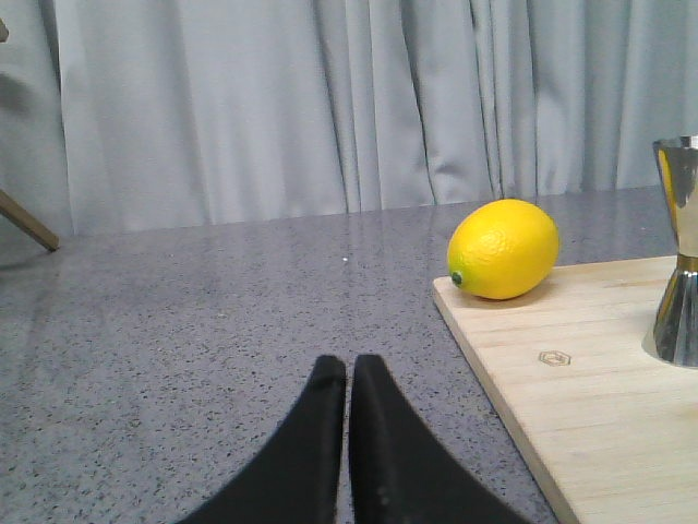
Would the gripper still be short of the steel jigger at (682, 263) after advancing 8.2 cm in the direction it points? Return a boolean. true
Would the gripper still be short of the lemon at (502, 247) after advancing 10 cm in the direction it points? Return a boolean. true
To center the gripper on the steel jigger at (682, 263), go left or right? Right, no doubt.
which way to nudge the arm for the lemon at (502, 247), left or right Right.
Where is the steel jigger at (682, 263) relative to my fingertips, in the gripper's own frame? You'd move 17.8 cm right, 4.0 cm down and 16.4 cm forward.
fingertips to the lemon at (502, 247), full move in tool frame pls The hand-frame displacement from the fingertips to the lemon at (502, 247) is 10.4 cm right, 5.7 cm down and 23.2 cm forward.
